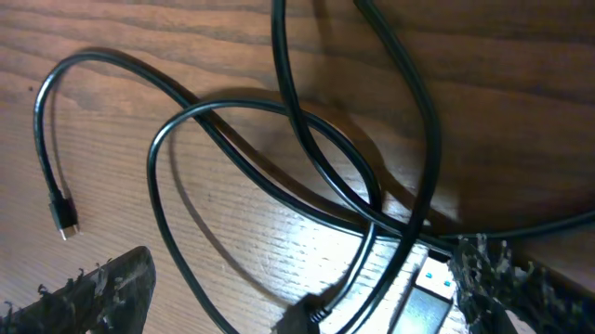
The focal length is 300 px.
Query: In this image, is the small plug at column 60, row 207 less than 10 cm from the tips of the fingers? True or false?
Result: False.
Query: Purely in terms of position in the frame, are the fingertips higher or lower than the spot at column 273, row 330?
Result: Higher.
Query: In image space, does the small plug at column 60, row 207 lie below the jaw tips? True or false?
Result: False.
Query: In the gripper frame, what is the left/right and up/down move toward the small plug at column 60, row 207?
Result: 14.9 cm to the left, then 3.2 cm down.
